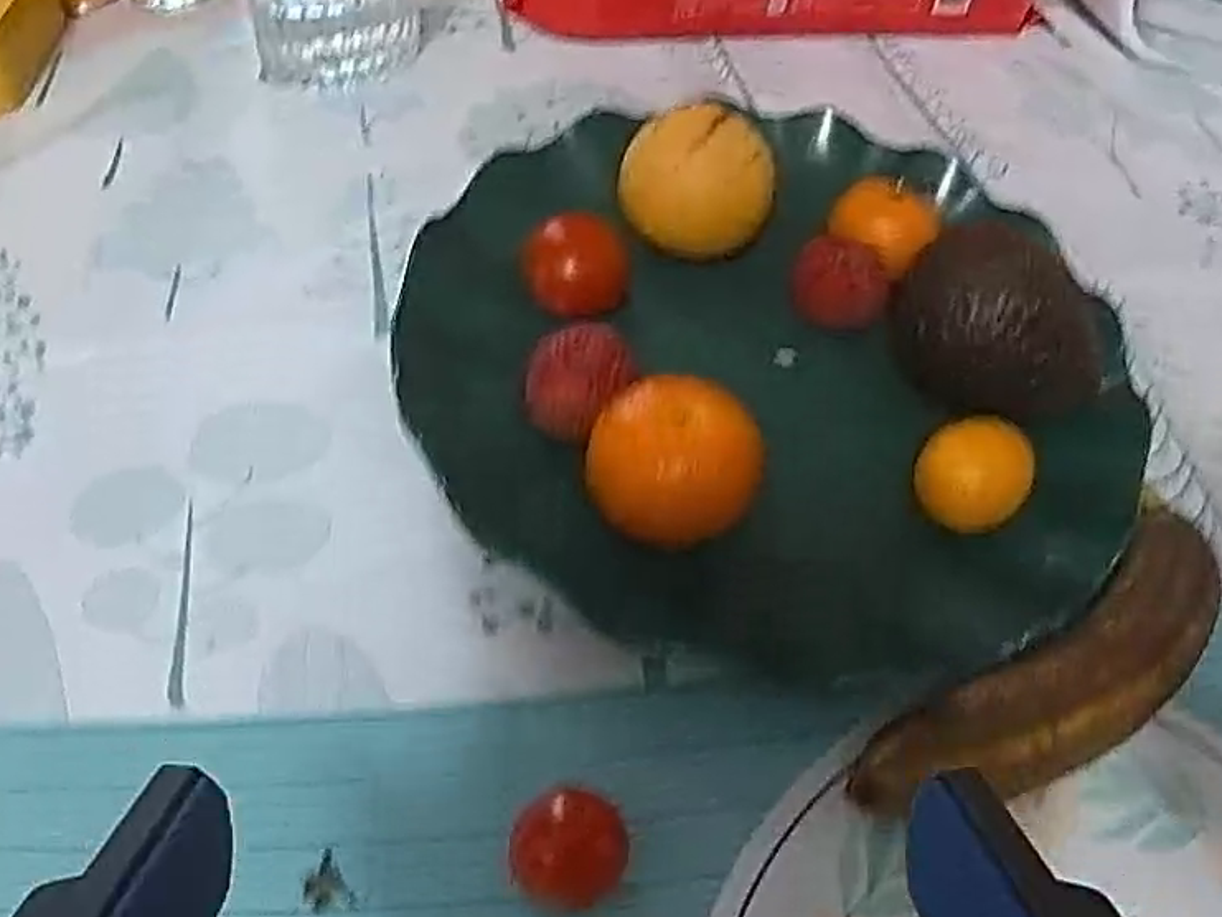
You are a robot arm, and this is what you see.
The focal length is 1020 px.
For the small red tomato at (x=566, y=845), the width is 1 in.
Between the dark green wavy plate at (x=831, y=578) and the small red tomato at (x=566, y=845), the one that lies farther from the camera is the dark green wavy plate.
